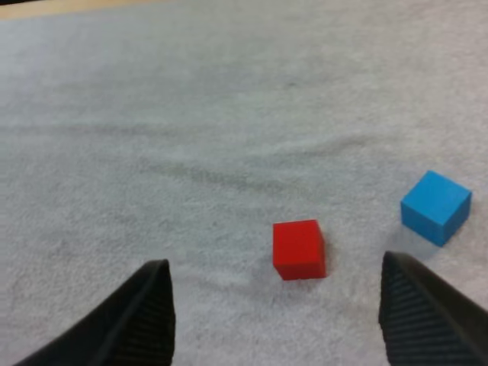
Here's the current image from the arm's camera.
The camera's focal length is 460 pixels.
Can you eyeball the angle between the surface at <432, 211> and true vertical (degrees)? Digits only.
86
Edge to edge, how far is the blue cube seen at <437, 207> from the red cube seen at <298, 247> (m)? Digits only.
0.069
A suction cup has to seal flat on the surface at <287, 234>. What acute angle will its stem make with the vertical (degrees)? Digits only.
4
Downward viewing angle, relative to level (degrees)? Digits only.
53
